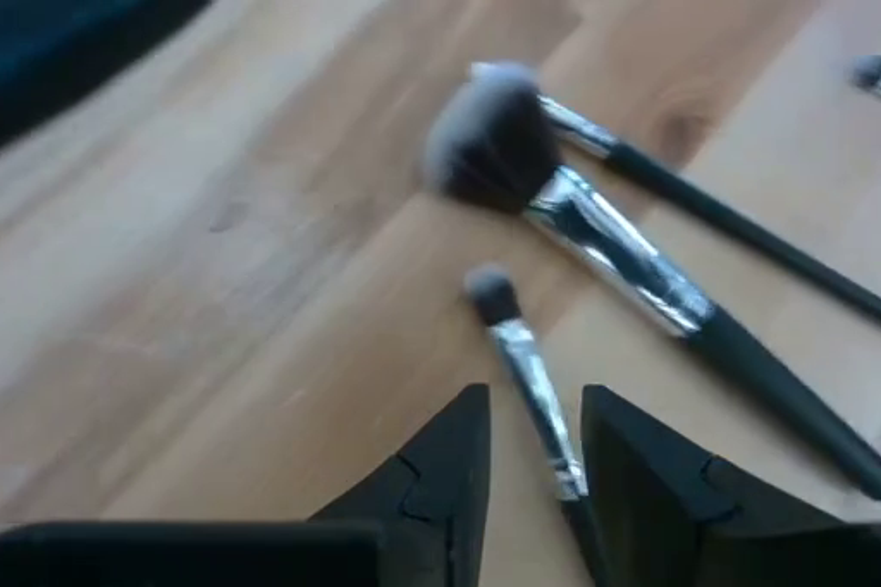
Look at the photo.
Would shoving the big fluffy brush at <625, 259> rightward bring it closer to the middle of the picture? no
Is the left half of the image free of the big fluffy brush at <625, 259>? yes
